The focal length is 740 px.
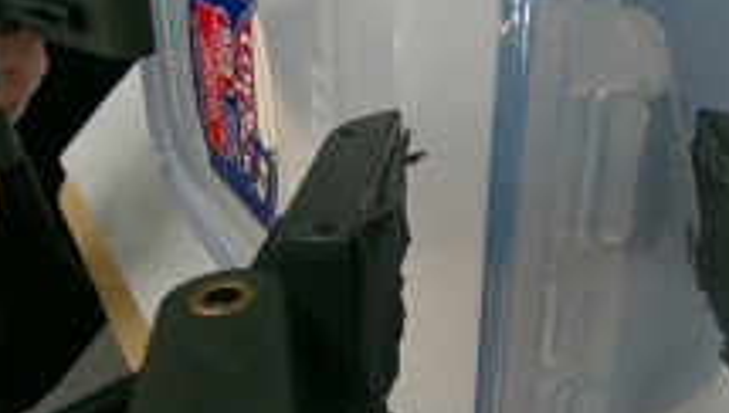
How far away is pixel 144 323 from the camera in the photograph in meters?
0.370

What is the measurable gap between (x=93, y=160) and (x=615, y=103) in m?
0.451

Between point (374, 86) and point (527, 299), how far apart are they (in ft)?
0.182

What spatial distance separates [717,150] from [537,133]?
24mm

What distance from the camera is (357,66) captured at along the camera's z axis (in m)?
0.139

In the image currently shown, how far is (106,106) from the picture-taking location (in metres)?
0.513

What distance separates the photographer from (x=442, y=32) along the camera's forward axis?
97 mm

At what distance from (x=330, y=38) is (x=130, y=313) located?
0.879 feet

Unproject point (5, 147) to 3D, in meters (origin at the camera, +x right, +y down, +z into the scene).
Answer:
(-0.141, -0.025, 0.320)

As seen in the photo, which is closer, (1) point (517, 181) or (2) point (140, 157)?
(1) point (517, 181)

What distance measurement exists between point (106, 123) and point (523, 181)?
0.455 meters

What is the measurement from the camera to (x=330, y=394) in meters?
0.072

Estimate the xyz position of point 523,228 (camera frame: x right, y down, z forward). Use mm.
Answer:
(19, 3, 86)

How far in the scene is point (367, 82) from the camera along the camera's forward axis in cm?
13.5

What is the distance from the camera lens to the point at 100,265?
1.397 ft

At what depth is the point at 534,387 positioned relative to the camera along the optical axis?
0.312 feet

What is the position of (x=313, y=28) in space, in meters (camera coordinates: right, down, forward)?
(-0.011, -0.039, 0.161)

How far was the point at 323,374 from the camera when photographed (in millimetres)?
72

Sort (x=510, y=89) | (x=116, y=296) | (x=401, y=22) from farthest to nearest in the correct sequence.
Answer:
(x=116, y=296), (x=401, y=22), (x=510, y=89)

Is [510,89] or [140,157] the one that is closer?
[510,89]

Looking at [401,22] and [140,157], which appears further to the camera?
[140,157]

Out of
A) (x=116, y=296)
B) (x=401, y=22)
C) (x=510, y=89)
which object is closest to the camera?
(x=510, y=89)
